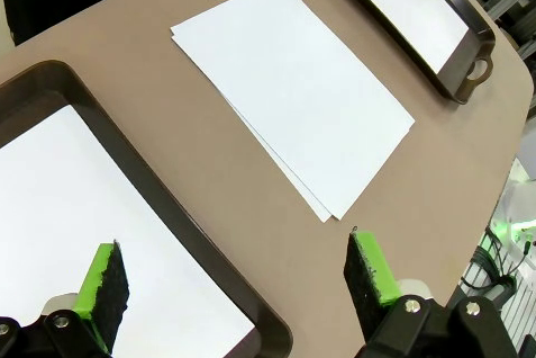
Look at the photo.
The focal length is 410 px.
Sanity check: how long is the white sheet at [310, 99] really?
A. 29.9 cm B. 12.6 cm C. 19.5 cm
Answer: A. 29.9 cm
depth of the white sheet at [310, 99]
A. 36.1 cm B. 50.6 cm
Answer: B. 50.6 cm
